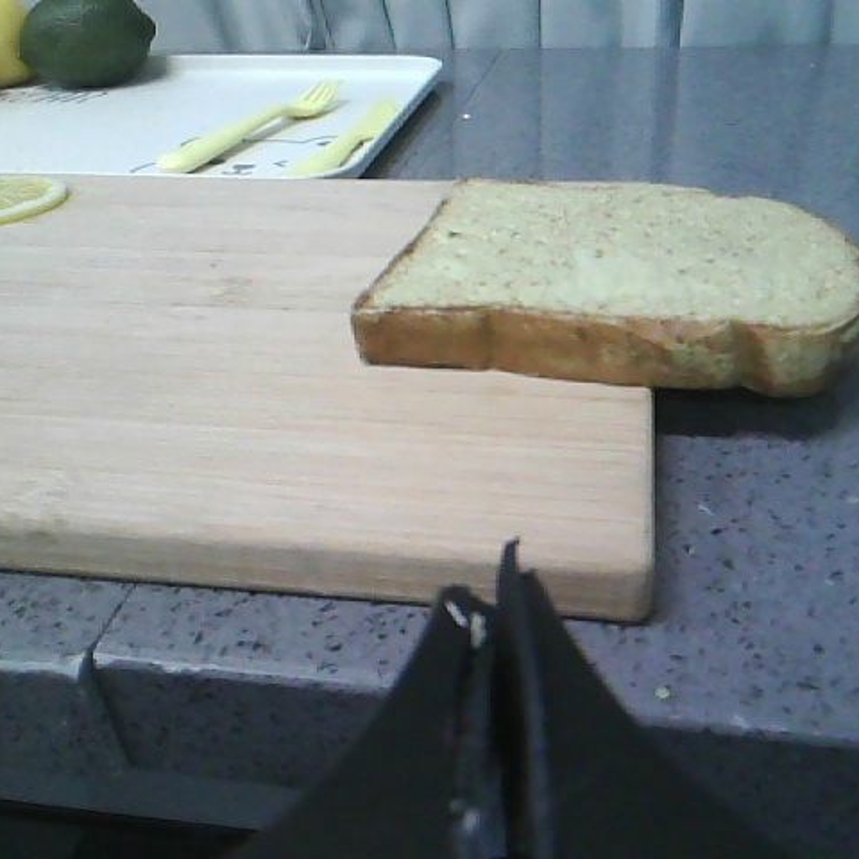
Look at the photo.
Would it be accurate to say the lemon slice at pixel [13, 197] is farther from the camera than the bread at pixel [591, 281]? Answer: yes
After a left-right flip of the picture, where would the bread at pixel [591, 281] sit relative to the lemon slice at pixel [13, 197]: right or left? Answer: left
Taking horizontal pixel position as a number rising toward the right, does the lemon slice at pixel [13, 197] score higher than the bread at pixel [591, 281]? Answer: no
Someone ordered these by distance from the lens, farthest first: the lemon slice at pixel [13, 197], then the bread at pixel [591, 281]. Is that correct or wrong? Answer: correct
